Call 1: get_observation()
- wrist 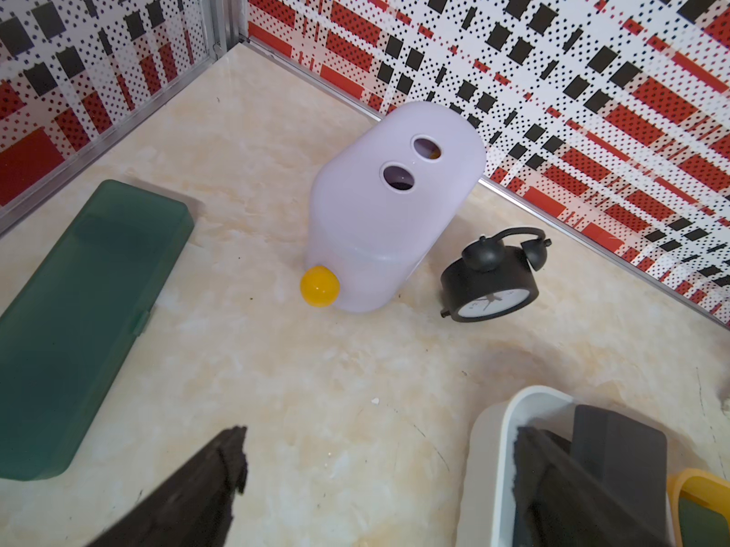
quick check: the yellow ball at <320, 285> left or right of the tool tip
left
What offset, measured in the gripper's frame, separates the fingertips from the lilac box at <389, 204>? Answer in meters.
0.009 to the right, 0.026 up, 0.163 forward
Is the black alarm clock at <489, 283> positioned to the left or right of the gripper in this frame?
right
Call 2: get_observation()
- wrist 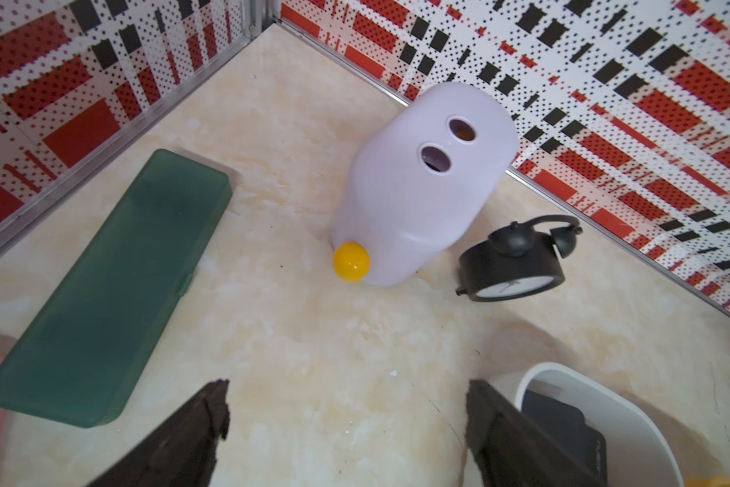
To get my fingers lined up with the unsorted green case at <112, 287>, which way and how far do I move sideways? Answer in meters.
0.169 to the left
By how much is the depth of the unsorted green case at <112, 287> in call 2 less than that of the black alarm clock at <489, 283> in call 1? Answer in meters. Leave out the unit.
0.075
